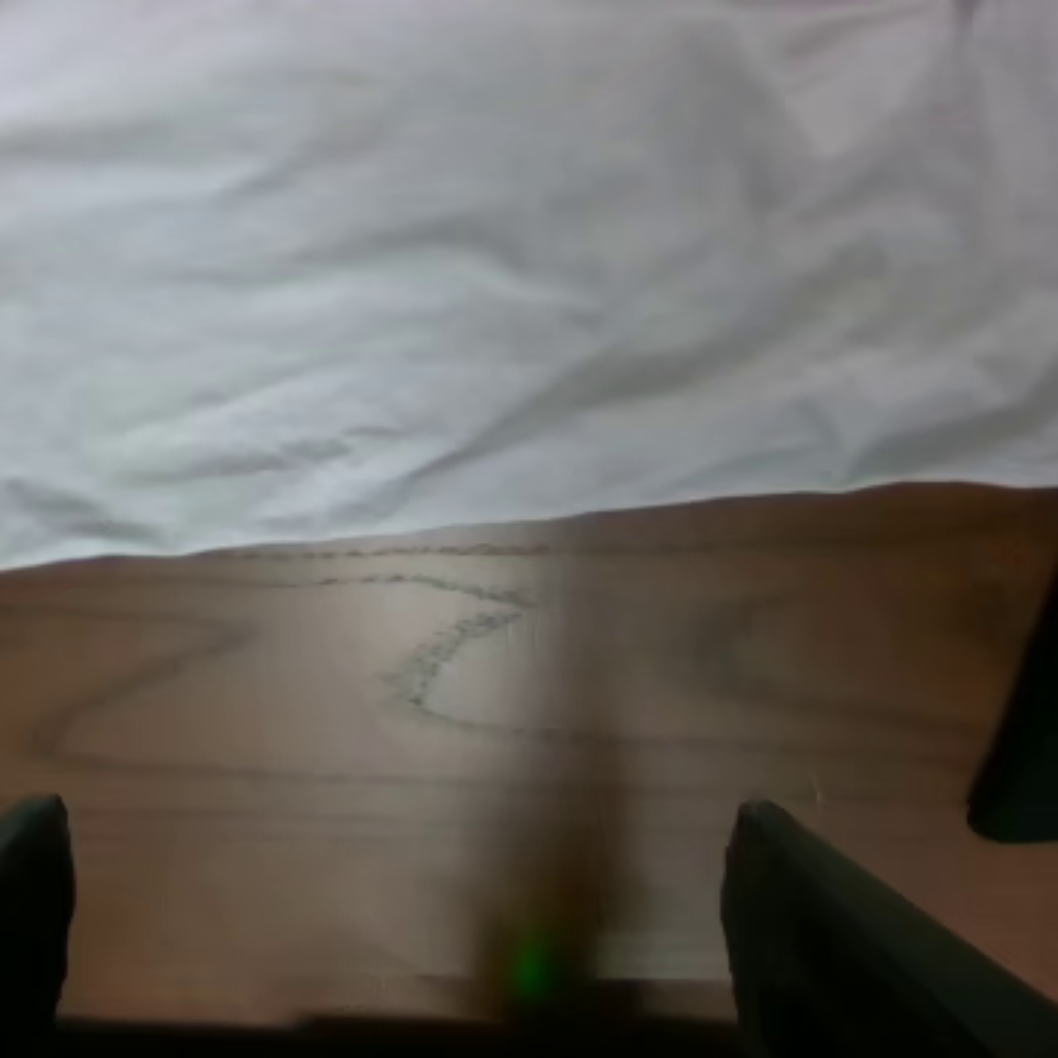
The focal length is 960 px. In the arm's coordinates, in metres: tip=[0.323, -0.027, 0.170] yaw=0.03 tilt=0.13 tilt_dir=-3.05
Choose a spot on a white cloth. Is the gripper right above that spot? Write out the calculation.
White cloth: pixel (19, 280)
Going straight down, the gripper lands at: (489, 372)
Gap right in the picture ~ -0.133 m
Gap up in the picture ~ 0.021 m
Picture right, in the arm's axes = (cos(yaw), sin(yaw)) = (cos(0.03), sin(0.03)) = (1.000, 0.030)
Picture up, in the arm's axes = (-sin(yaw), cos(yaw)) = (-0.030, 1.000)
Move = gap right * picture right + gap up * picture up = -0.133 * (1.000, 0.030) + 0.021 * (-0.030, 1.000) = (-0.134, 0.017) m
New position = tip + move = (0.323, -0.027) + (-0.134, 0.017) = (0.189, -0.010) m
Length of the move = sqrt((-0.134)**2 + 0.017**2) = 0.135 m
Lined up (within 0.02 m)? 0.135 >= 0.02, so no
